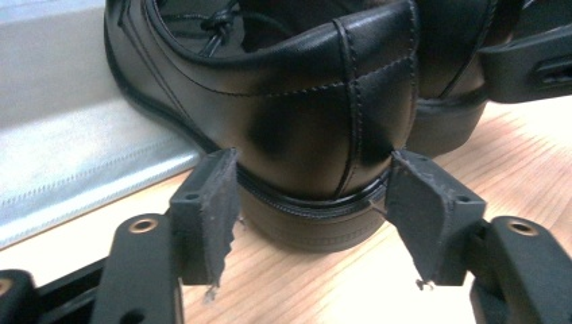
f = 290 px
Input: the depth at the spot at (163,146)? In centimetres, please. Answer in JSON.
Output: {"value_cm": 18.0}
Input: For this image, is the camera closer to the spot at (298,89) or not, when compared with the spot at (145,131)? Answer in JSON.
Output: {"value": true}
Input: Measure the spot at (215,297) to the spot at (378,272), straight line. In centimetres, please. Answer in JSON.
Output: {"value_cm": 8.1}
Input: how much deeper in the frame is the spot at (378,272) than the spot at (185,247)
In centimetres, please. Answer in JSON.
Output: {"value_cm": 8.0}
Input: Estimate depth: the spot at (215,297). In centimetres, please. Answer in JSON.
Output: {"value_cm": 13.6}
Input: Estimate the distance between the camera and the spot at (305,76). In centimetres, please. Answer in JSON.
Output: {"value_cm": 7.5}
